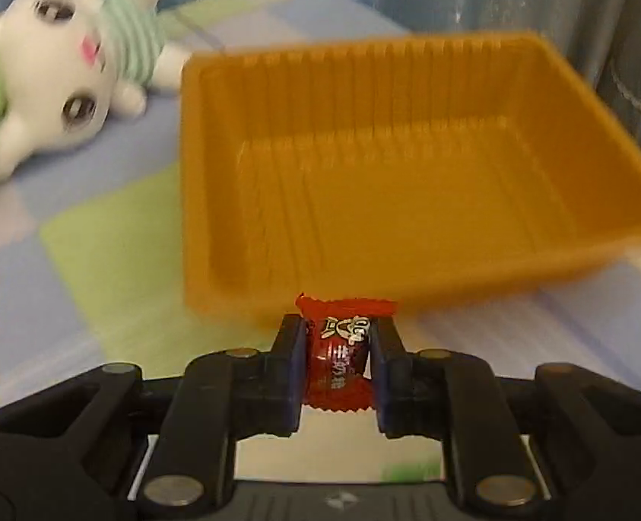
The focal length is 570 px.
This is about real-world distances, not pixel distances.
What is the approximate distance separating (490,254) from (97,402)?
29.6 cm

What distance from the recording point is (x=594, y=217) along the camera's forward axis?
1.122ft

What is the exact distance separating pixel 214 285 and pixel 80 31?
23.7 cm

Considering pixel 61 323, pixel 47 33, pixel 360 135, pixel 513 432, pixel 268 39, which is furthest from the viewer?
pixel 268 39

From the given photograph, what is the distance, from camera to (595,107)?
0.339m

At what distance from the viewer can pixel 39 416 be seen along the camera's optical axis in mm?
82

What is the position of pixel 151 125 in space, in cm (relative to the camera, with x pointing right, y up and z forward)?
(-13.2, 10.2, 42.1)

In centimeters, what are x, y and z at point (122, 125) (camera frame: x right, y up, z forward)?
(-15.7, 10.4, 42.2)

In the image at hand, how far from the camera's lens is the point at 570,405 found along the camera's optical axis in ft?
0.267

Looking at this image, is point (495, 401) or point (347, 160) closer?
point (495, 401)

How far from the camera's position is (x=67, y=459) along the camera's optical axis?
0.220 feet

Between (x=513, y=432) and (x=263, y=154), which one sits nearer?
(x=513, y=432)

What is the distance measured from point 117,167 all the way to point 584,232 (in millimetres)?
328

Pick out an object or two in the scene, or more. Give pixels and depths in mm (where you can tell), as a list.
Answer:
- orange tray (234, 195)
- plush rabbit (50, 74): 347 mm
- small red candy (343, 350)

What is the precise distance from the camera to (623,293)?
0.328 meters

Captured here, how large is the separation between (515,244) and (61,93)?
1.059 ft

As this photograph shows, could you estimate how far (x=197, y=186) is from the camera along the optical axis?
0.941 feet

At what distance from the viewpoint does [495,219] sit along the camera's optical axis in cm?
36.2
